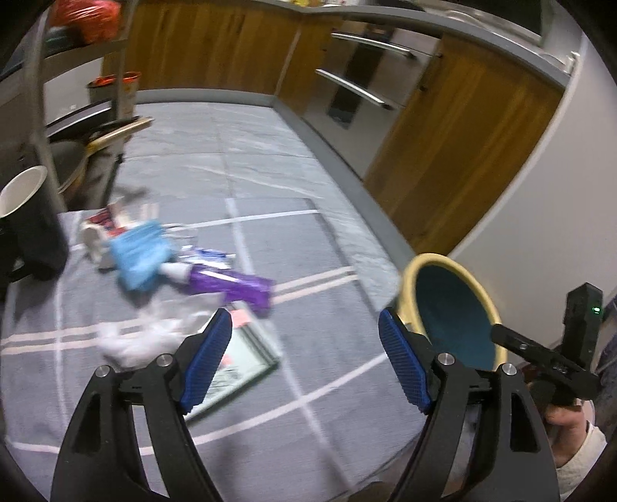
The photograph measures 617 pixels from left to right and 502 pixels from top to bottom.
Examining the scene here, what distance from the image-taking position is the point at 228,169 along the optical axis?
788 millimetres

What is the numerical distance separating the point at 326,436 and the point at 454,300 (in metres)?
0.373

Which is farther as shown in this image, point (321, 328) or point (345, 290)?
point (345, 290)

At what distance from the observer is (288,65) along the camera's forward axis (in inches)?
46.21

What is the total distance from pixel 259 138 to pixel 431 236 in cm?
88.5

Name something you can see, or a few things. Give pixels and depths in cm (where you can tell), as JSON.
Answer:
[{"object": "purple bottle", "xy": [235, 288], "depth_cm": 23.1}, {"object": "blue face mask", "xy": [141, 257], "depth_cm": 20.1}, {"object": "grey rug", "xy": [301, 247], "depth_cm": 32.6}, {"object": "flat green-edged packet", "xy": [241, 361], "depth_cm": 18.9}, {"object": "dark mug", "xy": [29, 228]}, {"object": "bin", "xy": [455, 309], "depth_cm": 40.8}]

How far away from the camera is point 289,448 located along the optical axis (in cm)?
16.0

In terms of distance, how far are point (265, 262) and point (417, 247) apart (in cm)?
51.6

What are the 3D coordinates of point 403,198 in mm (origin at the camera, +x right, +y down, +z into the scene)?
(298, -166, 667)

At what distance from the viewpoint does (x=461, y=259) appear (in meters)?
0.424

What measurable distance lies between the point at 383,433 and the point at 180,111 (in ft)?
4.994

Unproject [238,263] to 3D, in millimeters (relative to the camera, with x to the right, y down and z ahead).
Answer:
(-80, 12, 278)

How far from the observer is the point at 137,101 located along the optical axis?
0.951 meters

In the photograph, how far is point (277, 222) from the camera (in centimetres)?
34.3

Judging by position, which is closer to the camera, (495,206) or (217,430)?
(217,430)

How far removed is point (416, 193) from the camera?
62.2 centimetres

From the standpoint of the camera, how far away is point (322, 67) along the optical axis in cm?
89.3
